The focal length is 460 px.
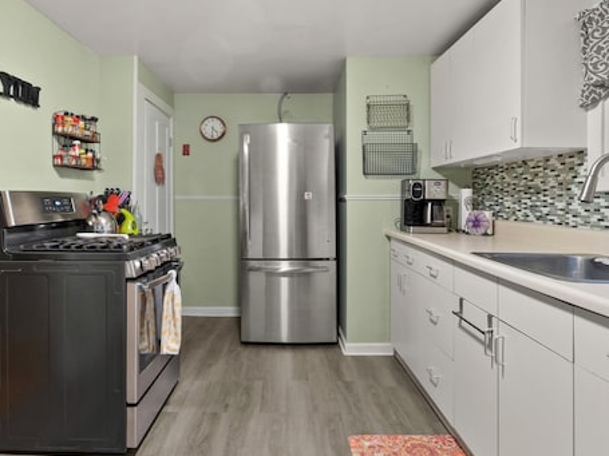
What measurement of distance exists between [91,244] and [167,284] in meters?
0.46

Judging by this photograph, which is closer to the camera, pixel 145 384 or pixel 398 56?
pixel 145 384

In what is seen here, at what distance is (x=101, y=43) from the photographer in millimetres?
3125

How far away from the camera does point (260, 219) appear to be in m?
3.72

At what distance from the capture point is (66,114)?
276 centimetres

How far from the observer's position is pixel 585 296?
3.76ft

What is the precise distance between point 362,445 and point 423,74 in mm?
2658

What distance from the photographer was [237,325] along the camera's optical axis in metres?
4.40

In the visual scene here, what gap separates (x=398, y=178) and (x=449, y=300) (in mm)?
1513

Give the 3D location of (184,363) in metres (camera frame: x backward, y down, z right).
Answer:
(-3.32, 0.98, -0.88)

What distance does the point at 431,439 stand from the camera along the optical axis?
228 cm

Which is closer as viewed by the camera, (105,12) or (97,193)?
(105,12)

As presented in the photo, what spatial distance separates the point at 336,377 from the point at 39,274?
1.94 metres

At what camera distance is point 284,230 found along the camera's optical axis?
3726 mm

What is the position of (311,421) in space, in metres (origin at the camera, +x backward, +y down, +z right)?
(-2.44, 1.01, 0.03)

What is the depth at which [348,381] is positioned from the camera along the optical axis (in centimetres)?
302

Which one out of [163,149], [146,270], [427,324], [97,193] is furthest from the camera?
[163,149]

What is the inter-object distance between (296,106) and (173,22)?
6.64ft

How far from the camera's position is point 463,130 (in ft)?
9.45

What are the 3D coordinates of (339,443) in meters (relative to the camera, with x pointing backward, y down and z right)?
(-2.22, 1.02, 0.16)

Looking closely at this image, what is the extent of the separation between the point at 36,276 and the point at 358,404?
1.82 metres

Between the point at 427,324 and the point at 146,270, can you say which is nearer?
the point at 146,270

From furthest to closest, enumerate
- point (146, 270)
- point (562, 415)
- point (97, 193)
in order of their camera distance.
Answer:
point (97, 193) > point (146, 270) > point (562, 415)
